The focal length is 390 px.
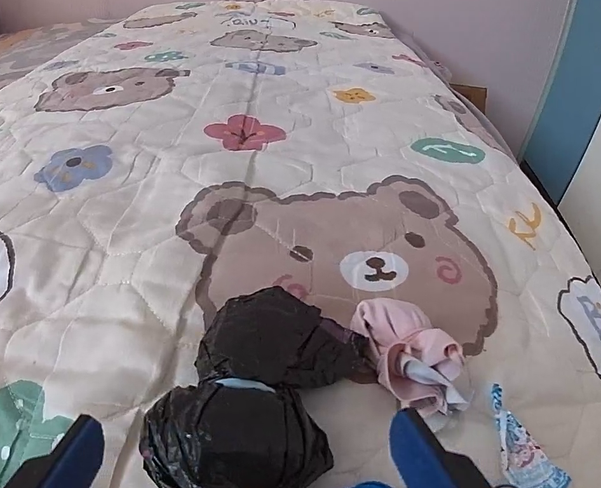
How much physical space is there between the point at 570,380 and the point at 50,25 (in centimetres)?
189.5

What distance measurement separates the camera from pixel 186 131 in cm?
39.0

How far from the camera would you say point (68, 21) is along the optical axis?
128.7cm

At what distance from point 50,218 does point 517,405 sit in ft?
1.155

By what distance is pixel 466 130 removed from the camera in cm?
50.4

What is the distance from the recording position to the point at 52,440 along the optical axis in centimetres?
14.1

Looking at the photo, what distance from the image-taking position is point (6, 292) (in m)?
0.205

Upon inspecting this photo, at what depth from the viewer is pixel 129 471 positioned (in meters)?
0.140

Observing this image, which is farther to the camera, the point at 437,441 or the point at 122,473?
the point at 122,473

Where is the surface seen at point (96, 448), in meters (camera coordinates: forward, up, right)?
(0.089, -0.057, -0.058)

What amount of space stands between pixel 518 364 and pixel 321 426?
0.462 feet

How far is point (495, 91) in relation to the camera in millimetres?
1397

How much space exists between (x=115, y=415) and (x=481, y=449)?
0.621 feet

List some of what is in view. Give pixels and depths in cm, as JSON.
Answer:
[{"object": "pink wad", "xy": [410, 356], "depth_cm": 17.2}, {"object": "tied black bag", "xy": [239, 452], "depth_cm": 12.5}, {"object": "blue-and-white wrapper", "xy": [521, 454], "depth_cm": 15.4}, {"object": "bear-print quilt", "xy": [131, 286], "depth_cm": 22.0}]

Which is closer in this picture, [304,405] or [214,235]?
[304,405]

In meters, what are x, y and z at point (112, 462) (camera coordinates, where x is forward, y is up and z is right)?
(0.141, -0.097, -0.084)

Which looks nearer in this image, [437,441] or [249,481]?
[437,441]

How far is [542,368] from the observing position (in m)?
0.218
